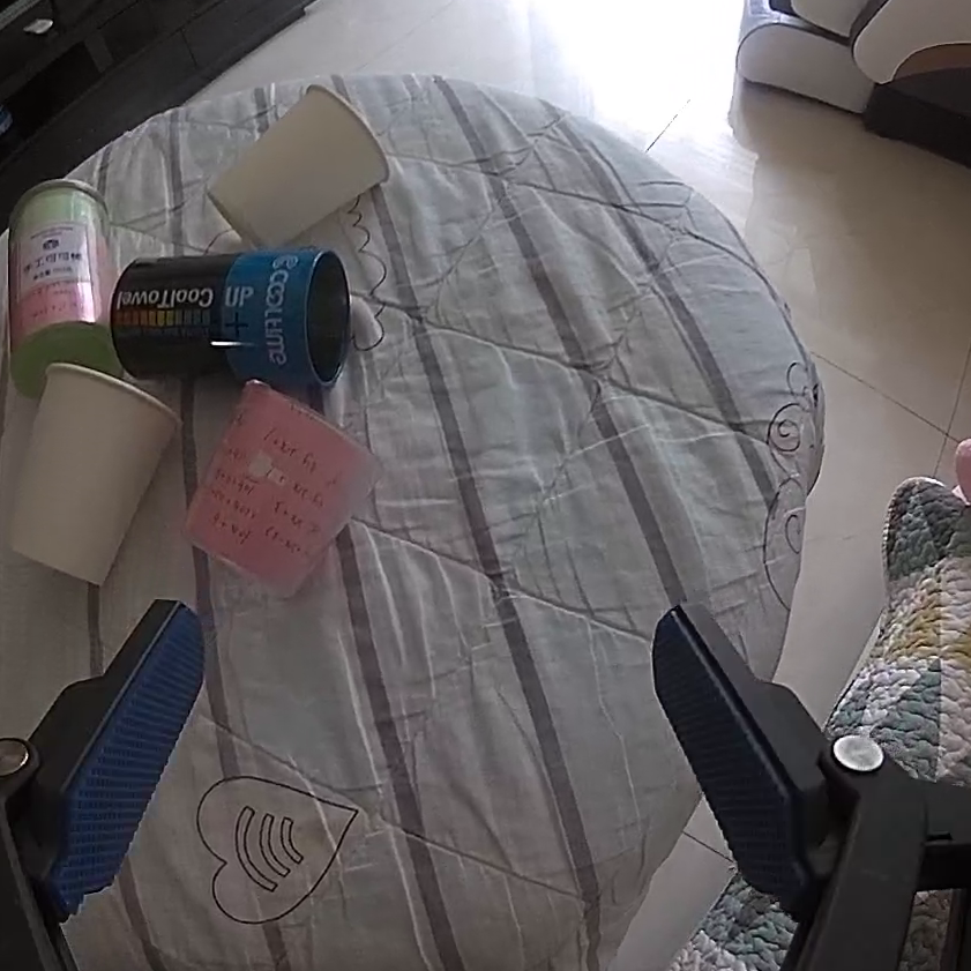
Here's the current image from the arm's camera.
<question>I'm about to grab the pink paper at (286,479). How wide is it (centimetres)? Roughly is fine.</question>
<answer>6 centimetres</answer>
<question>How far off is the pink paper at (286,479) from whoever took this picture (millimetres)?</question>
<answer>267 millimetres</answer>
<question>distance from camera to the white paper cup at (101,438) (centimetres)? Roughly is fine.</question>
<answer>29 centimetres</answer>
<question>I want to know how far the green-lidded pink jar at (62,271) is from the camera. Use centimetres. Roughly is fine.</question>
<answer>34 centimetres</answer>
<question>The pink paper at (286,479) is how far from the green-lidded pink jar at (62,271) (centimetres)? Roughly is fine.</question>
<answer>19 centimetres</answer>
